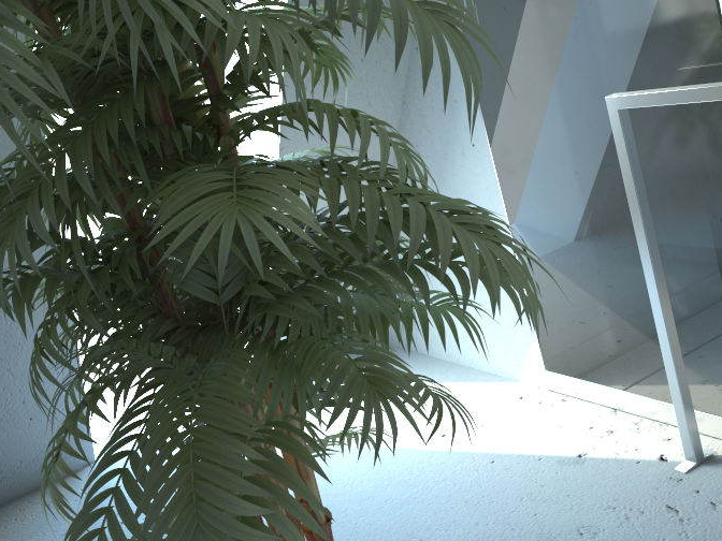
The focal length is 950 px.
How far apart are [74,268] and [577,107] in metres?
1.43

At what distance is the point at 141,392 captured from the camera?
132 cm

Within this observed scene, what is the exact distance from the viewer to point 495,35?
244 cm

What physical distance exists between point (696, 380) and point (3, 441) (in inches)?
76.6

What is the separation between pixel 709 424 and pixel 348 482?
91cm

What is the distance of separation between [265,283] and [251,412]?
0.17m

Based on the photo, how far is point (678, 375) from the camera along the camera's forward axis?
217 centimetres

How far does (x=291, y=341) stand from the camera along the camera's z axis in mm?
1173

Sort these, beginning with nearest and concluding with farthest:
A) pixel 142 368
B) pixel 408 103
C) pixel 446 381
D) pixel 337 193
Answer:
pixel 337 193
pixel 142 368
pixel 408 103
pixel 446 381

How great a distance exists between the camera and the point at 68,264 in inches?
50.2

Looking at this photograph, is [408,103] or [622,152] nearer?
[622,152]

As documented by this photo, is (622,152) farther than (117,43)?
Yes

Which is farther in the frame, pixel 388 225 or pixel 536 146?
pixel 536 146

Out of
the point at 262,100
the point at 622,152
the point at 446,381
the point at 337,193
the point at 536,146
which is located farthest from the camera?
the point at 446,381

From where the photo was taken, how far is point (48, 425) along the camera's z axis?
2.91 meters

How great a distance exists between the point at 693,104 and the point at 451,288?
1.15 meters

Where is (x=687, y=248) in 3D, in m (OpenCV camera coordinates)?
(0.73, -0.05, 2.18)

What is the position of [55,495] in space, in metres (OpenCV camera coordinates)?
(-0.48, 0.35, 1.48)

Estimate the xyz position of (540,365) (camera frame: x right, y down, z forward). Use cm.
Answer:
(51, 27, 280)

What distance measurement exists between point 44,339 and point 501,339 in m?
1.94

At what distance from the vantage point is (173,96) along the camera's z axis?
4.03 feet

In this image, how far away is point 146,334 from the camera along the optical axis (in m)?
1.26

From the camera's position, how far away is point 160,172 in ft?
4.08
